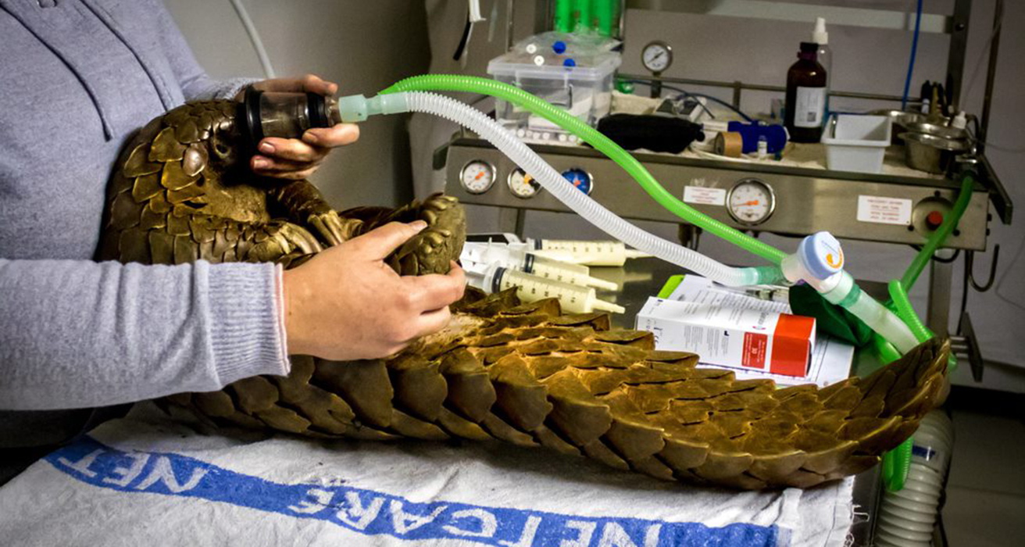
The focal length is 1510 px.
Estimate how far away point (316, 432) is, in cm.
116.0
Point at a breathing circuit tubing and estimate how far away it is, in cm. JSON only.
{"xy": [601, 214], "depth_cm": 133.3}
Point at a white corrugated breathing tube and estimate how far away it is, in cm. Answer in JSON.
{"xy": [577, 196], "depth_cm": 132.3}
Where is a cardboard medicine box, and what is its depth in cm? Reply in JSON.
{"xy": [731, 334], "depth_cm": 130.7}
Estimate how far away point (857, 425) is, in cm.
111.1
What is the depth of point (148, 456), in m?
1.145
